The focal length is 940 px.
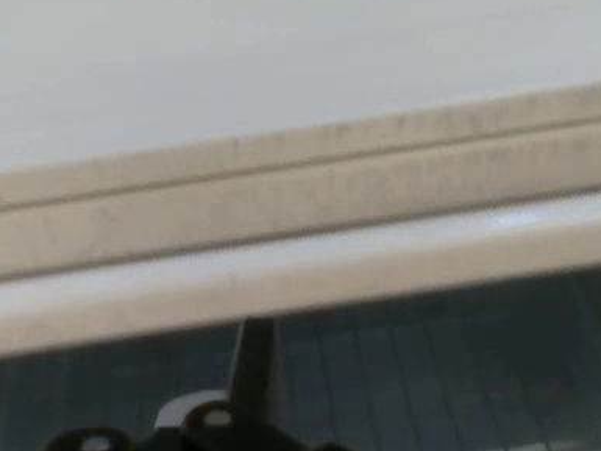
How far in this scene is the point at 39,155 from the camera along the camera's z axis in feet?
1.15

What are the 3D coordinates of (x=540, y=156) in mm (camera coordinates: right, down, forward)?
(91, -26, 357)

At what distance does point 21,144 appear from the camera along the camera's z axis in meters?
0.36

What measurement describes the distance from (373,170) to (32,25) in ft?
0.60

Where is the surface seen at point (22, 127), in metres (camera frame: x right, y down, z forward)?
(-0.107, -0.038, 0.365)

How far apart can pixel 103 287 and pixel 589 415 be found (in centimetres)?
29.9

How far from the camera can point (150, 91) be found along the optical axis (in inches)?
14.75

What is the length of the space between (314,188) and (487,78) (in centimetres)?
7.7

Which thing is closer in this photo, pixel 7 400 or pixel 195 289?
pixel 195 289

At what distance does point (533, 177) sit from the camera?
0.36 meters

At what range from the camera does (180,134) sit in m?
0.35

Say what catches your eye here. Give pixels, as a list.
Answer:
- glass door (436, 372)

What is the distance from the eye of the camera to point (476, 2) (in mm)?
396

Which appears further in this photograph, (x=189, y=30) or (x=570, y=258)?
(x=189, y=30)

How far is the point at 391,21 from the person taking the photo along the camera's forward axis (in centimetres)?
39.4

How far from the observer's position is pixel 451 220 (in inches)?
12.67

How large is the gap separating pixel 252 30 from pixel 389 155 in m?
0.09
